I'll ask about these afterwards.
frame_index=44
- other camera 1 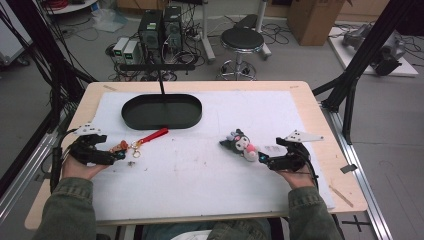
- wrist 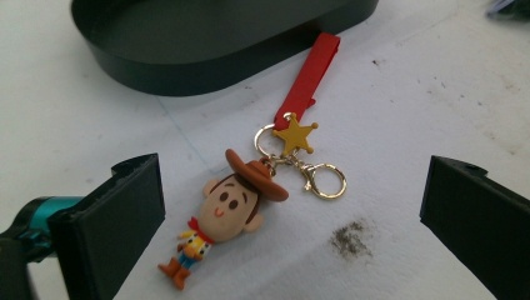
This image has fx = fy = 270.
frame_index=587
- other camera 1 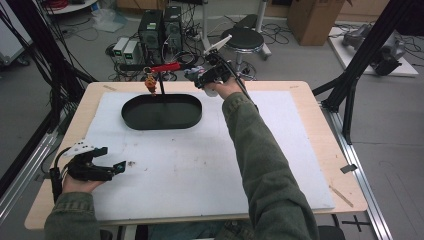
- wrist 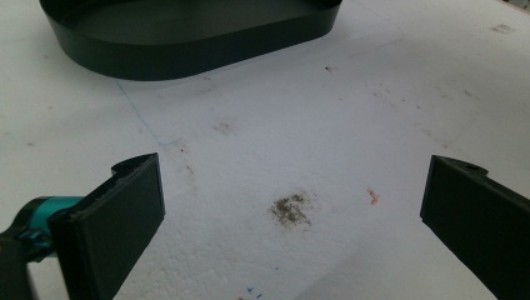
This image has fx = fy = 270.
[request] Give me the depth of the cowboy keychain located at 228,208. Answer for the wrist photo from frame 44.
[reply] Approximately 133 millimetres.
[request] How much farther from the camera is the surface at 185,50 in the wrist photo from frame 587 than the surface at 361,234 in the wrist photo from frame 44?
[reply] 45 millimetres.
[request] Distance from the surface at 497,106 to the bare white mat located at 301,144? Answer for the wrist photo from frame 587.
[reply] Approximately 221 millimetres.
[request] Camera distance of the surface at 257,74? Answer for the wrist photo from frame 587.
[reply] Approximately 234 millimetres.
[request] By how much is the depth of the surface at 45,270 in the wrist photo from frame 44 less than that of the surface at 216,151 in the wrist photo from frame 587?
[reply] 47 millimetres.
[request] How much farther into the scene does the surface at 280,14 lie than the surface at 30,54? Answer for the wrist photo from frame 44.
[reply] Approximately 50 millimetres.
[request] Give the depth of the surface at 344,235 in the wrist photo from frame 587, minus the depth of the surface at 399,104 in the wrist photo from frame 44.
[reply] -60 millimetres.
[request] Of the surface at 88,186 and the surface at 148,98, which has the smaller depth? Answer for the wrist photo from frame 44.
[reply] The surface at 88,186.
